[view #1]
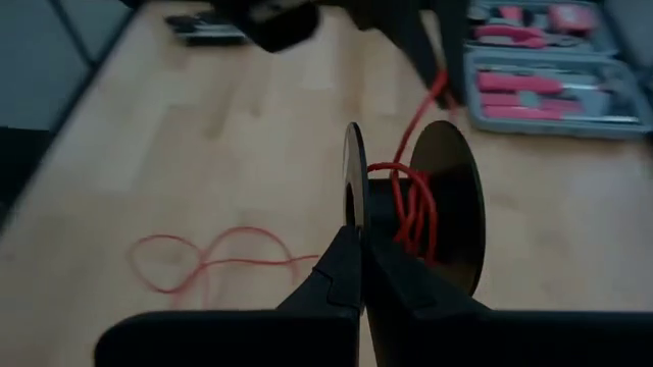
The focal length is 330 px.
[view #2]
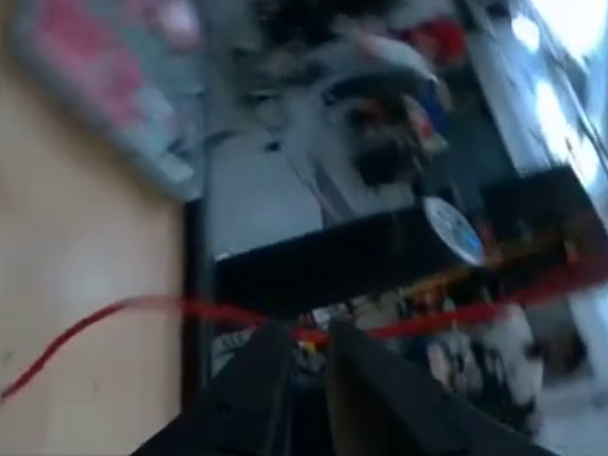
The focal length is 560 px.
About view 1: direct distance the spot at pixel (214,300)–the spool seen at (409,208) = 10 inches
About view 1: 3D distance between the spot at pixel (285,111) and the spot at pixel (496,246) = 11 inches
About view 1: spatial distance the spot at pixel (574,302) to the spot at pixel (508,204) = 4 inches
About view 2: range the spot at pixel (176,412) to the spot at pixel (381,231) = 24 inches
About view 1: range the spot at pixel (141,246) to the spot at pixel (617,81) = 23 inches
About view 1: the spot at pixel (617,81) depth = 16 inches
